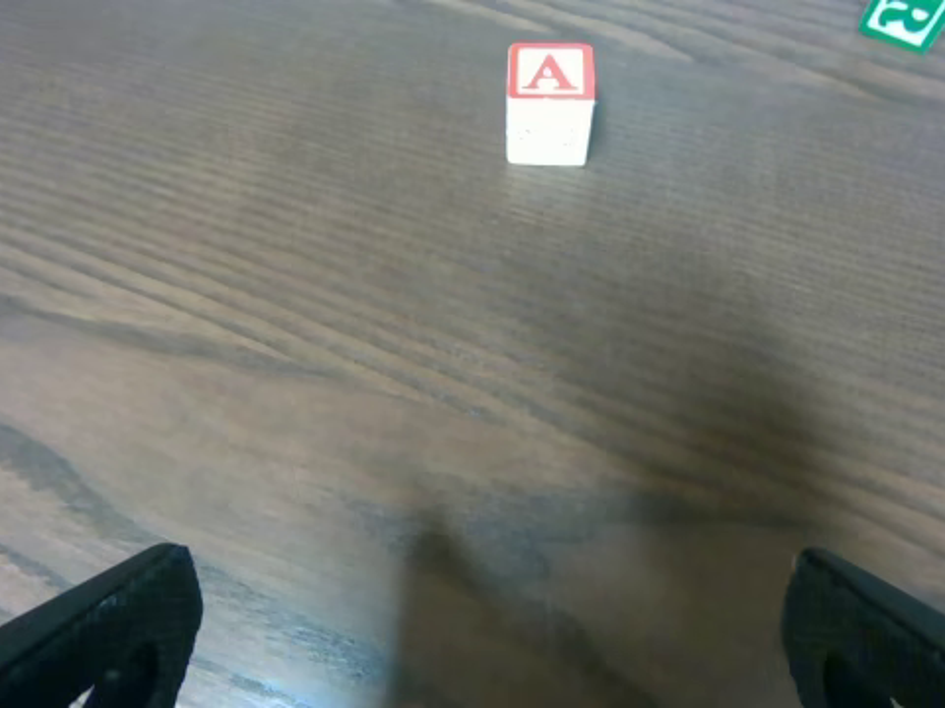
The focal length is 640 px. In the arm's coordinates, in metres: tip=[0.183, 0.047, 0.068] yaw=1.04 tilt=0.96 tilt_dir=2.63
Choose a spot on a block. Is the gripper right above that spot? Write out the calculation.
Block: at (548, 67)
Spot straight below the gripper: (485, 634)
Gap right in the image ≈ 0.022 m
Gap up in the image ≈ 0.179 m
Image right, in the arm's axes = (cos(yaw), sin(yaw)) = (cos(1.04), sin(1.04)) = (0.506, 0.862)
Image up, in the arm's axes = (-sin(yaw), cos(yaw)) = (-0.862, 0.506)
Move = gap right · image right + gap up · image up = 0.022 · (0.506, 0.862) + 0.179 · (-0.862, 0.506) = (-0.143, 0.110) m
Target = tip + move = (0.183, 0.047) + (-0.143, 0.110) = (0.040, 0.157) m
Distance to move = √((-0.143)² + 0.110²) = 0.180 m
Lined up (within 0.02 m)? 0.180 ≥ 0.02, so no
